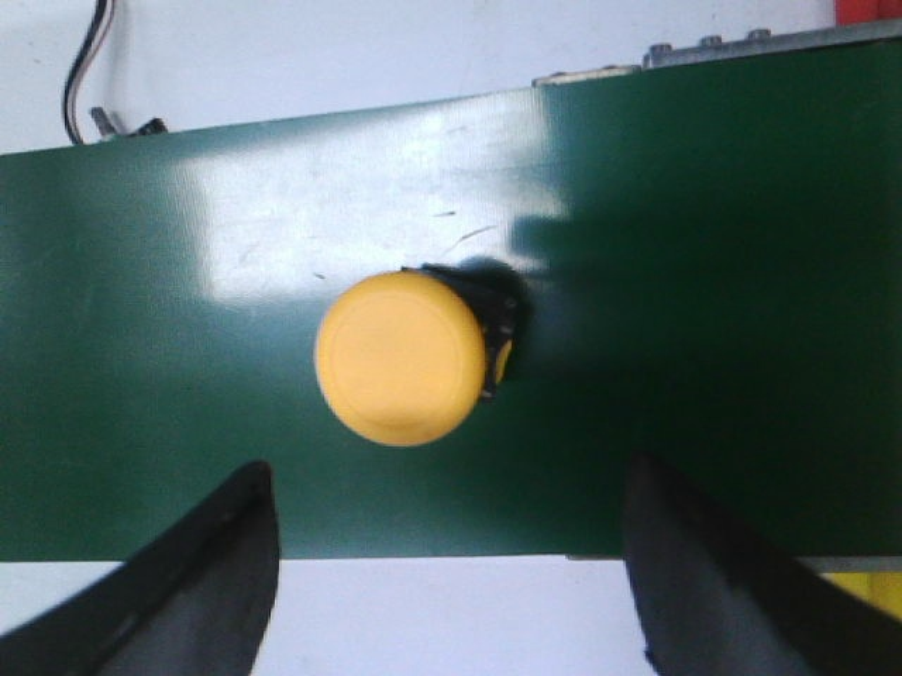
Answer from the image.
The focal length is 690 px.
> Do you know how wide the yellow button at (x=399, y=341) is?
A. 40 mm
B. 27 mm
A
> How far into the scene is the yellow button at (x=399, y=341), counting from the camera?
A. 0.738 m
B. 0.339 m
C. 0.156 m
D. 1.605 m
C
